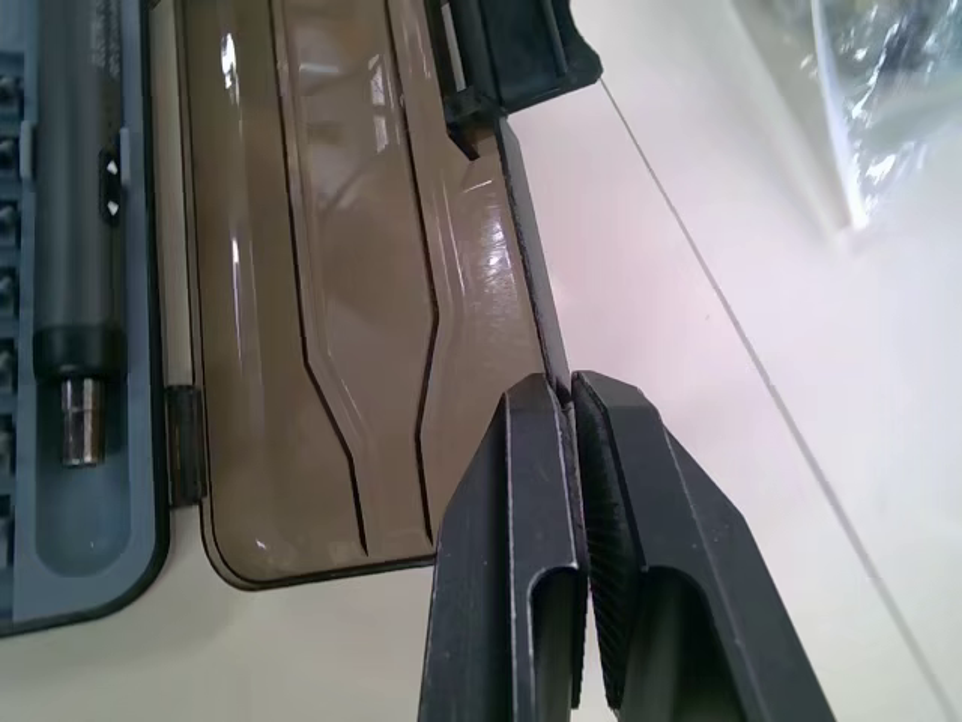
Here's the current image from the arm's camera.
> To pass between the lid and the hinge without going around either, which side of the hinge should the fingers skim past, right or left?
Right.
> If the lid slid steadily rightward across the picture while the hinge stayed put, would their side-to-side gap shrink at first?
No.
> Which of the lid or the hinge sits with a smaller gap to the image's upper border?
The lid.
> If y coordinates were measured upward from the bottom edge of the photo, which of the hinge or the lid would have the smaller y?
The hinge.
